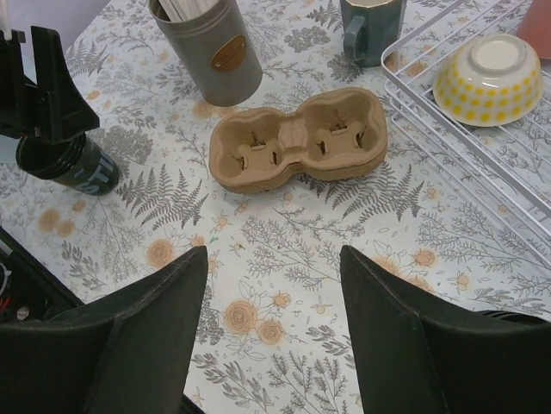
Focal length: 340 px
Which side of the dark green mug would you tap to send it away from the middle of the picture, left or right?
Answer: left
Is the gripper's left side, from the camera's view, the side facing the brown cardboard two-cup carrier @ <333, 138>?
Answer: no
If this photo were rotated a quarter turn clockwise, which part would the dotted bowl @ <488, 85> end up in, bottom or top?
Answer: bottom
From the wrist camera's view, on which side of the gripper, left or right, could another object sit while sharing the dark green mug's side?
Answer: right
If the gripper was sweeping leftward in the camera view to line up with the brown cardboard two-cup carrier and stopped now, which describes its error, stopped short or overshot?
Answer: overshot
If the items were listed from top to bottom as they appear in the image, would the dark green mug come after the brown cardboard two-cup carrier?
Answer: no
